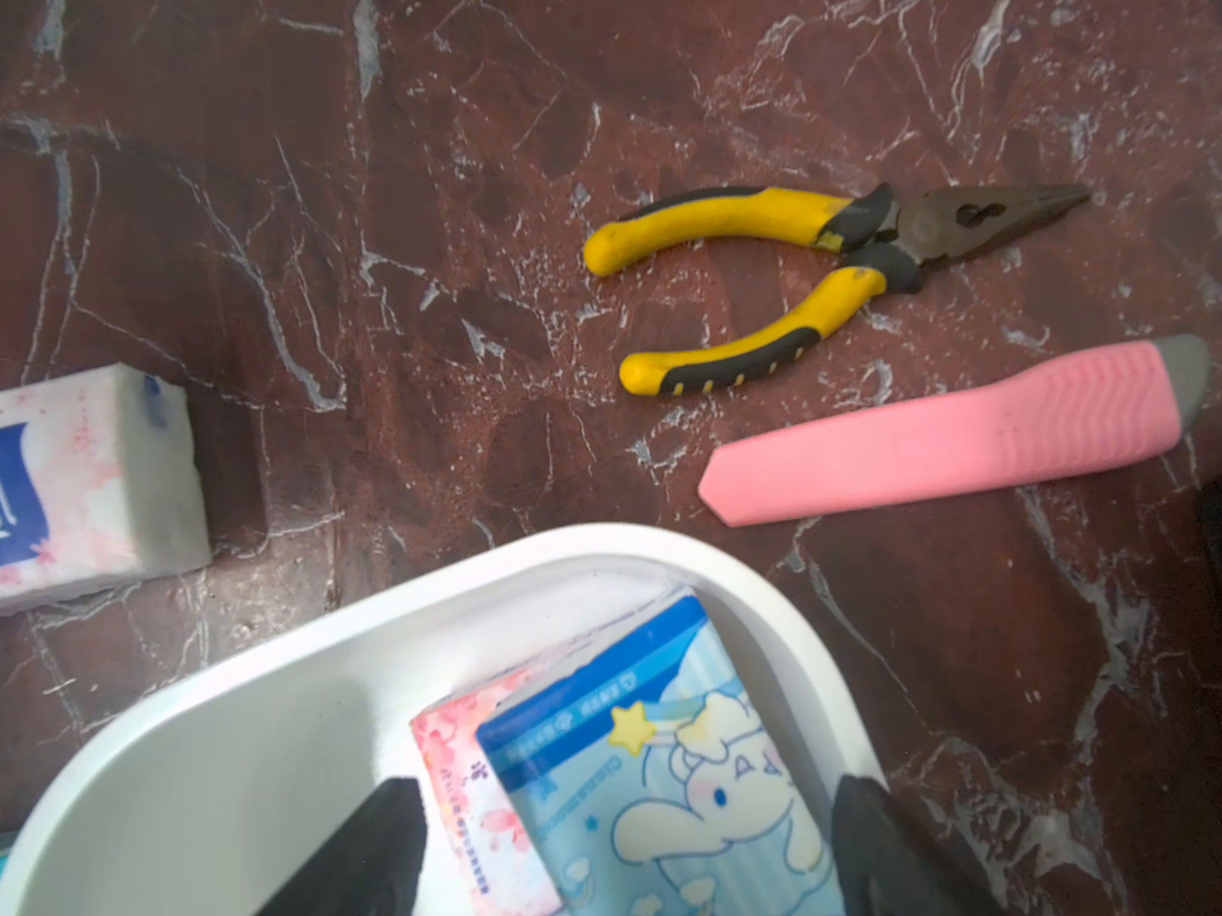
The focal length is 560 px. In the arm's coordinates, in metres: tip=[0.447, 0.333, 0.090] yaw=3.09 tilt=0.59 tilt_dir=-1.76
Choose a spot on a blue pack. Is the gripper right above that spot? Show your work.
Blue pack: pixel (671, 798)
Going straight down, the gripper lands at: (623, 776)
Error right in the picture: about 0.009 m
Error up in the picture: about -0.004 m
Picture right, in the arm's axes = (cos(yaw), sin(yaw)) = (cos(3.09), sin(3.09)) = (-0.999, 0.052)
Picture up, in the arm's axes = (-sin(yaw), cos(yaw)) = (-0.052, -0.999)
Move = error right * picture right + error up * picture up = 0.009 * (-0.999, 0.052) + (-0.004) * (-0.052, -0.999) = (-0.009, 0.004) m
Target = tip + move = (0.447, 0.333) + (-0.009, 0.004) = (0.438, 0.337) m
Distance to move = sqrt((-0.009)^2 + 0.004^2) = 0.010 m
Lined up (within 0.02 m)? 0.010 < 0.02, so yes
